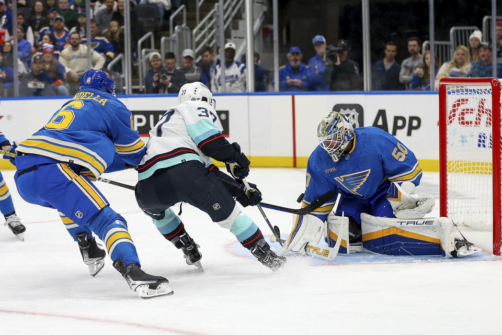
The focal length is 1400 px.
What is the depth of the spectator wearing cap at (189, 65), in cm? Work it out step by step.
Opposite edges: (184, 49), (195, 81)
Physical span: about 38.1 cm
Span in pixels = sqrt((195 - 184)^2 + (81 - 49)^2) = 34 px
Depth = focal length * physical span / span in pixels = 1400 * 38.1 / 34 = 1568.8 cm
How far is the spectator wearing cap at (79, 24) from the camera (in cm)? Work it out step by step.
Opposite edges: (81, 12), (81, 38)
Physical span: about 29.7 cm
Span in pixels = 38 - 12 = 26 px
Depth = focal length * physical span / span in pixels = 1400 * 29.7 / 26 = 1599.2 cm
